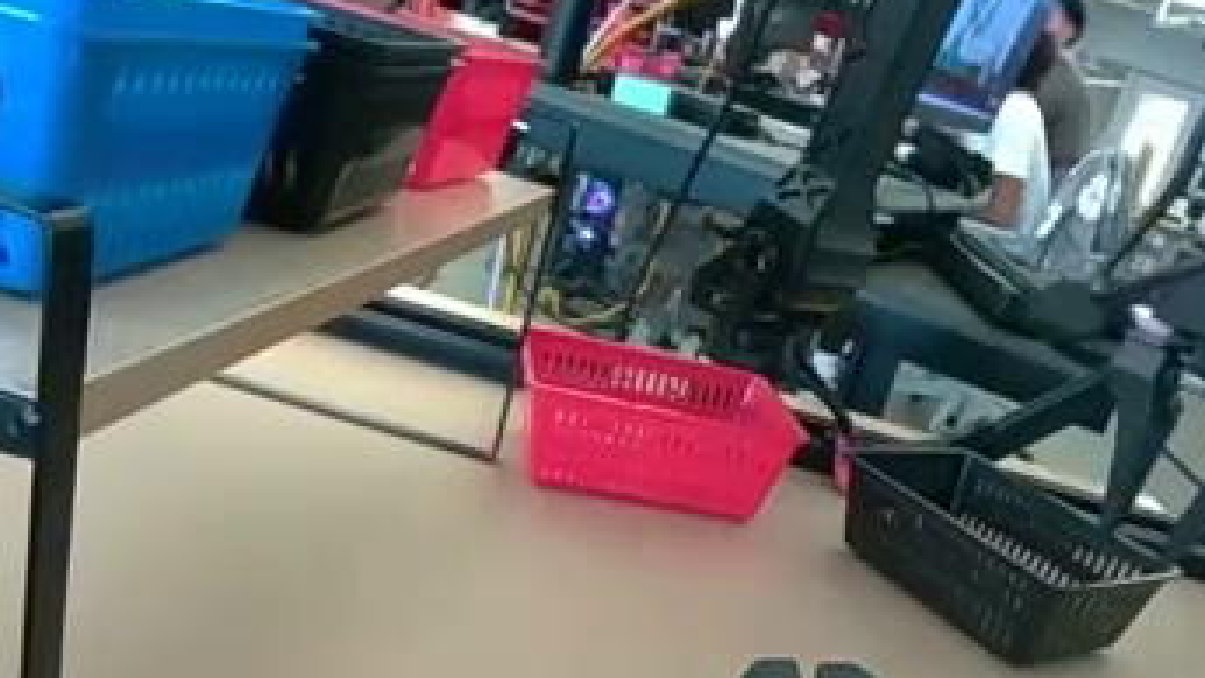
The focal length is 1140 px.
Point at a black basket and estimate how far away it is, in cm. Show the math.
Position in the image: (990, 550)
Opposite edges: (853, 473), (1120, 632)
Apparent size = √((1120 − 853)² + (632 − 473)²) = 311 px
Physical size ≈ 16.2 cm
Depth = focal length × physical size / apparent size = 1140 × 16.2 / 311 = 59.4 cm
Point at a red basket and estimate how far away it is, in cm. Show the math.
Position in the image: (665, 428)
Opposite edges: (533, 405), (791, 451)
Apparent size = √((791 − 533)² + (451 − 405)²) = 262 px
Physical size ≈ 14.3 cm
Depth = focal length × physical size / apparent size = 1140 × 14.3 / 262 = 62.2 cm
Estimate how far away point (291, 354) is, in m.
0.68
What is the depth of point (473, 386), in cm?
70.8
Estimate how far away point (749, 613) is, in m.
0.54
